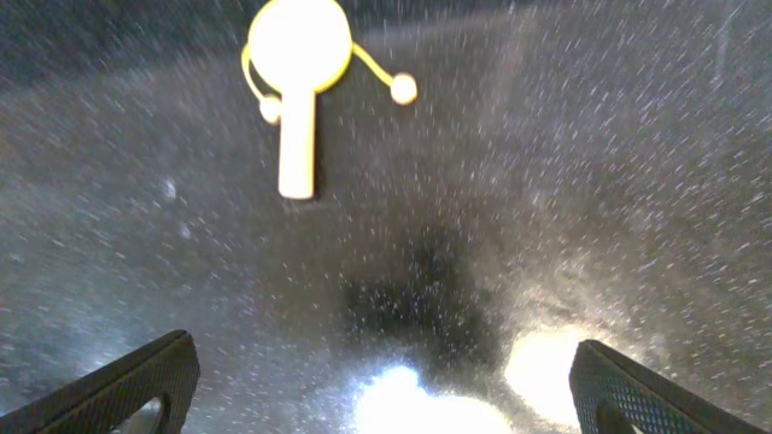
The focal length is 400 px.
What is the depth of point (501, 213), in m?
0.182
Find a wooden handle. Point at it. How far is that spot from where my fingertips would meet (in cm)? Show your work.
Where the fingertips would meet: at (385, 342), depth ≈ 9.9 cm
Wooden handle: at (298, 98), depth ≈ 18.3 cm
Forward = object depth - fingertip depth = 18.3 - 9.9 = 8.4 cm
Right of the fingertips ≈ -4.0 cm
Down from the fingertips ≈ -8.7 cm
Distance = sqrt(forward^2 + right^2 + down^2) = sqrt(8.4^2 + (-4.0)^2 + (-8.7)^2) = 12.7 cm
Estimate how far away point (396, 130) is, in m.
0.191
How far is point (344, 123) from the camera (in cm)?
19.5
